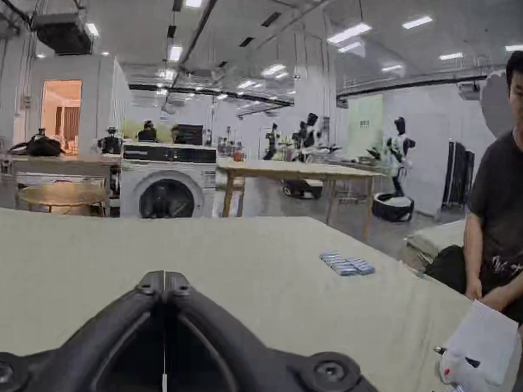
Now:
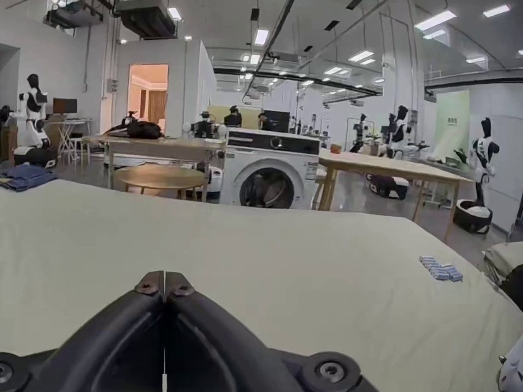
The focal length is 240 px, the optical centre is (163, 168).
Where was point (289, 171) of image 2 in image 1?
[188, 181]
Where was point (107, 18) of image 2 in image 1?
[24, 32]
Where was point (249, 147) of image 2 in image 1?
[144, 160]
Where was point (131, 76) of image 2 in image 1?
[46, 92]
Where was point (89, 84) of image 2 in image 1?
[3, 101]
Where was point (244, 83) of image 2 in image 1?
[160, 98]
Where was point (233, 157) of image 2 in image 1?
[129, 170]
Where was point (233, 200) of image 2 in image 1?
[134, 213]
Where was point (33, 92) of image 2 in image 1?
out of view
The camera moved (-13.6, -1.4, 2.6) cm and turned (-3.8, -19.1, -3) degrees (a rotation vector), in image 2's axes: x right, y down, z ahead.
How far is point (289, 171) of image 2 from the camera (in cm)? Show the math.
Same point in image 1: (188, 181)
Lens distortion: too large to triangulate
Estimated depth ≈ 131.4 cm
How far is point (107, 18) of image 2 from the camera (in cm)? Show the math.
Same point in image 1: (24, 32)
Lens distortion: too large to triangulate
Estimated depth ≈ 555.1 cm
